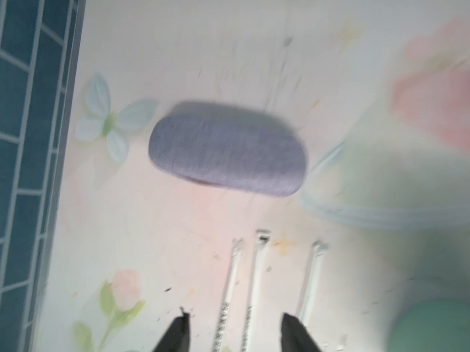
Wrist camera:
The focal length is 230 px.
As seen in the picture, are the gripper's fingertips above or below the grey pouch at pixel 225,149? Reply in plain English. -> The gripper's fingertips appear below the grey pouch at pixel 225,149 in the picture.
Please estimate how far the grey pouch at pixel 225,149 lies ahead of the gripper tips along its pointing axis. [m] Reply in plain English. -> About 0.148 meters.
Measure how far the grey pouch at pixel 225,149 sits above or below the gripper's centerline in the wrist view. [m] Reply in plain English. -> Target offset 0.023 meters up.
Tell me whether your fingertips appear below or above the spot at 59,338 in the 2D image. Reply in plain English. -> In the 2D image, the fingertips are above the spot at 59,338.
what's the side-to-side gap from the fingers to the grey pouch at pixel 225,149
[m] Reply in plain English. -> 0.008 meters to the left, more or less.
